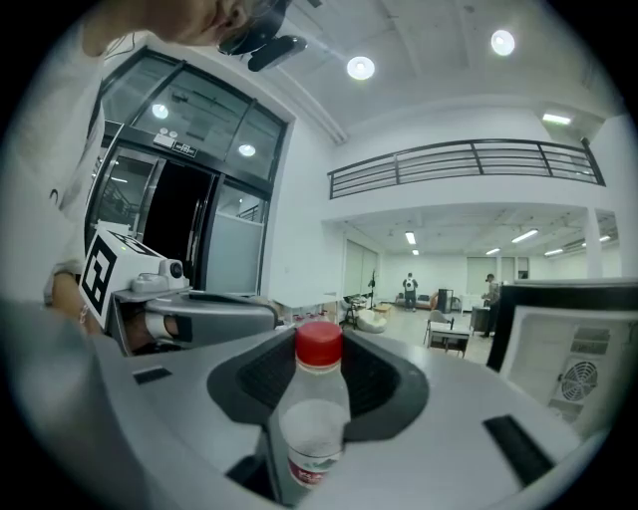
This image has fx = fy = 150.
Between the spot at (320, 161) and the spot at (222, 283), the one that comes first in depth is the spot at (222, 283).
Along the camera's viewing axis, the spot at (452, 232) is 3.13 meters out.
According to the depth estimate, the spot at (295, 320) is 2.19 meters from the camera.
